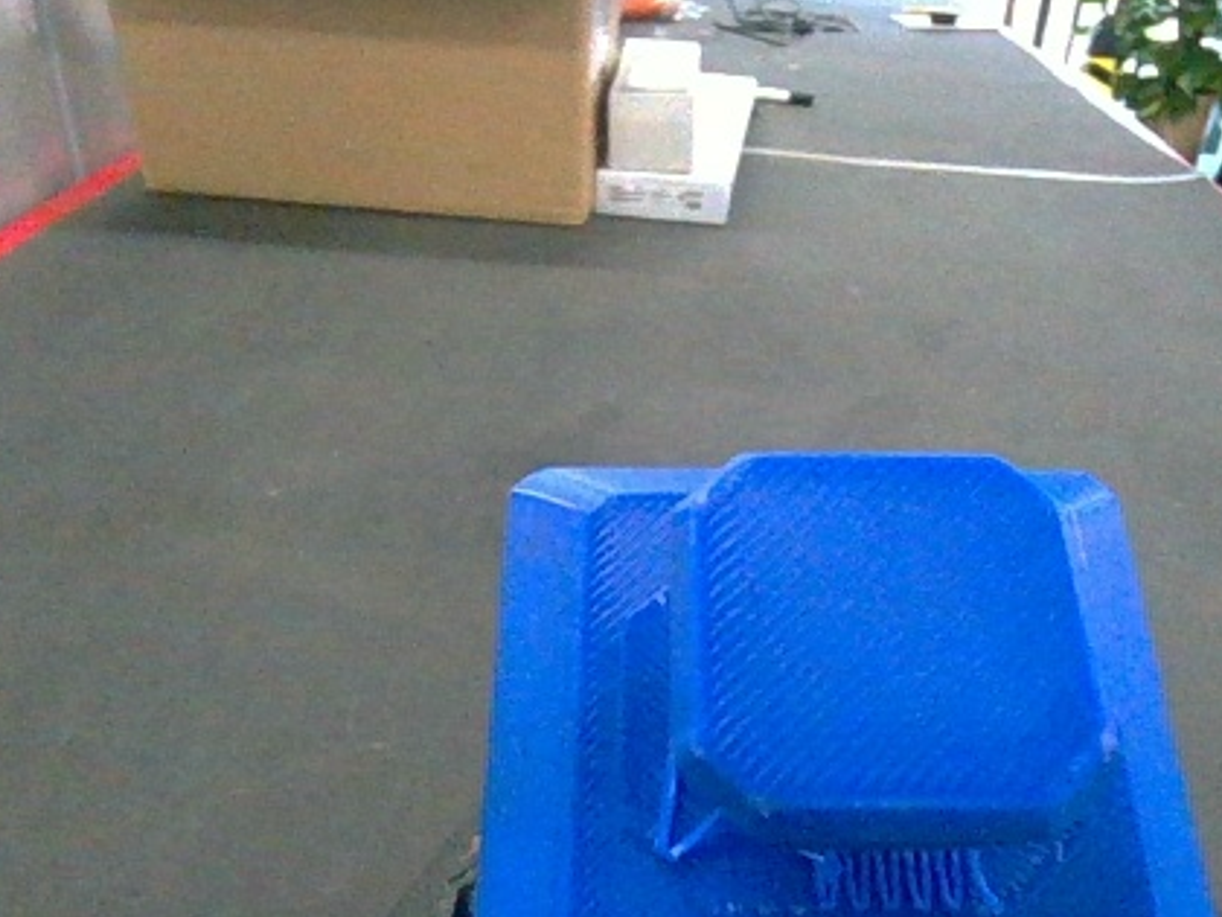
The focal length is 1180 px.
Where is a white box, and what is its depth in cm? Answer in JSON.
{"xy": [696, 199], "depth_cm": 120.0}
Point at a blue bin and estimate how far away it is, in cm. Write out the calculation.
Location: (845, 906)
Opposite edges: (487, 818), (1191, 818)
Size in pixels = 1191 - 487 = 704 px
Real size ≈ 4.4 cm
Distance = focal length · real size / size in pixels = 1180 · 4.4 / 704 = 7.4 cm
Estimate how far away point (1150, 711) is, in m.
0.074
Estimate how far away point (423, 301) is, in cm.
100.3
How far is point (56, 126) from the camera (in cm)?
117.8
